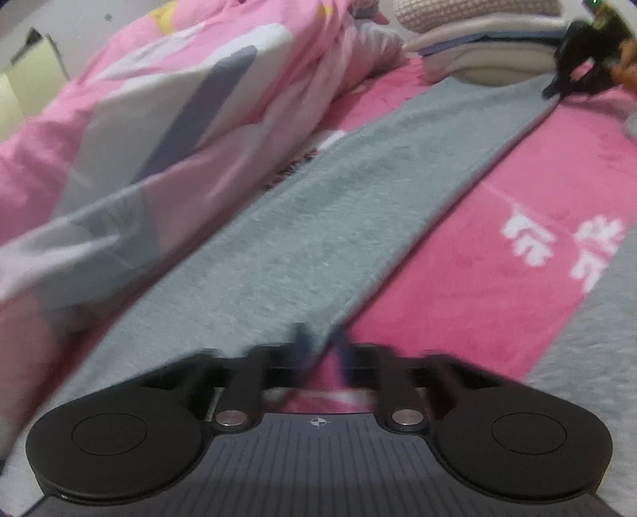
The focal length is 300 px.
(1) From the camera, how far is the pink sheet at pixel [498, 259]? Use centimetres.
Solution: Around 16.0cm.
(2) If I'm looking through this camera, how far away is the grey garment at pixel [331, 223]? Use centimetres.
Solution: About 23.5cm from the camera.
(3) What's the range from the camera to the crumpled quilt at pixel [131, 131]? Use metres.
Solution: The crumpled quilt at pixel [131, 131] sits about 0.213m away.
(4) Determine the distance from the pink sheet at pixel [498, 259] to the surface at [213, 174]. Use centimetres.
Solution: Around 26.5cm, point to point.
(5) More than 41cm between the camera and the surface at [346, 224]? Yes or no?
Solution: no
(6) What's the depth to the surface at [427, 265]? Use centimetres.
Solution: 18.0cm, roughly.
